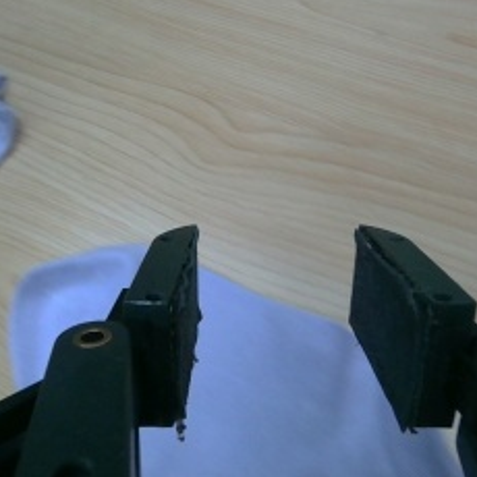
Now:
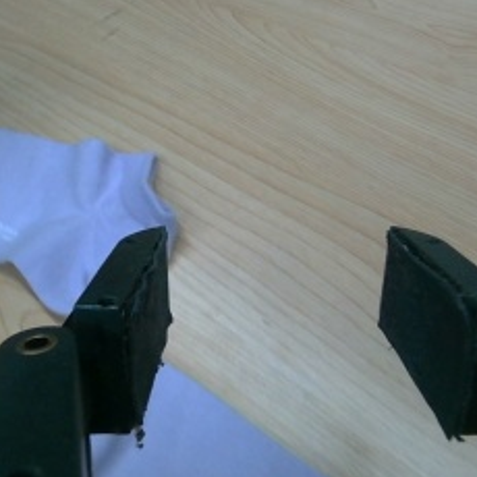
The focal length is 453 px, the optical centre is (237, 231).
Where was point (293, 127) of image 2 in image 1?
[120, 39]
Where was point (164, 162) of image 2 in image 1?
[12, 80]
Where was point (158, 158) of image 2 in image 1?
[4, 77]
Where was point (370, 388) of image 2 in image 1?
[158, 208]
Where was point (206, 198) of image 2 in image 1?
[45, 101]
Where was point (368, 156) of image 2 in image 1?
[177, 51]
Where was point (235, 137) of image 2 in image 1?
[72, 53]
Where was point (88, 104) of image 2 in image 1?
out of view
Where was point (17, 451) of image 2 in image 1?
on the gripper
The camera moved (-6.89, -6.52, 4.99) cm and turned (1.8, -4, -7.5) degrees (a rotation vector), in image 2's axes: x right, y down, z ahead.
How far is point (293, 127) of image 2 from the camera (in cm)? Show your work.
Match in image 1: (120, 39)
Lens distortion: small
Corrected for the turn = (120, 39) rotated by (-1.8, 4, 7.5) degrees = (179, 47)
Shift in x = 179 − 293 = -114 px
Pixels from centre = 179 − 237 = -58 px
Depth = (focal length × move right − pixels from centre × move ahead) / shift = (453 × (-6.89) − (-58) × 4.99) / (-114) = (-3121.17 − (-289.42)) / (-114) = -2831.75 / (-114) = 24.8 cm
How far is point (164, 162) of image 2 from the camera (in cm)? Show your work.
Match in image 1: (12, 80)
Lens distortion: small
Corrected for the turn = (12, 80) rotated by (-1.8, 4, 7.5) degrees = (72, 75)
Shift in x = 72 − 164 = -92 px
Pixels from centre = 72 − 237 = -165 px
Depth = (focal length × move right − pixels from centre × move ahead) / shift = (453 × (-6.89) − (-165) × 4.99) / (-92) = (-3121.17 − (-823.35)) / (-92) = -2297.82 / (-92) = 25.0 cm
